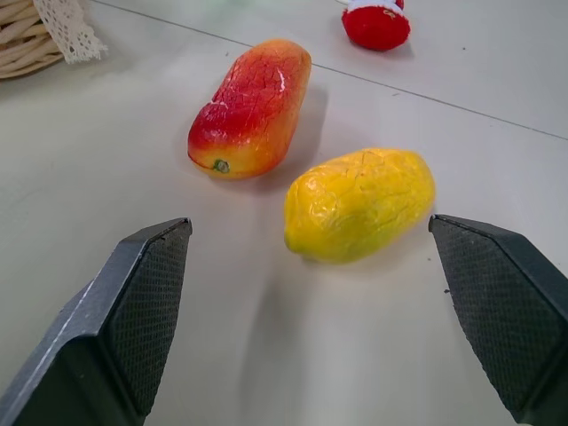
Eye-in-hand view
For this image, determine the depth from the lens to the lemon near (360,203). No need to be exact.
around 6 inches
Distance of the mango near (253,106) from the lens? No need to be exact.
around 7 inches
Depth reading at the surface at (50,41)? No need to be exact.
around 9 inches
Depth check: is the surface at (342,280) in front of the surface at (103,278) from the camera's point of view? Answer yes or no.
no
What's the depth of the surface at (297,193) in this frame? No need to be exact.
around 6 inches
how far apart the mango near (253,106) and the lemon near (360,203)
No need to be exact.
around 3 inches
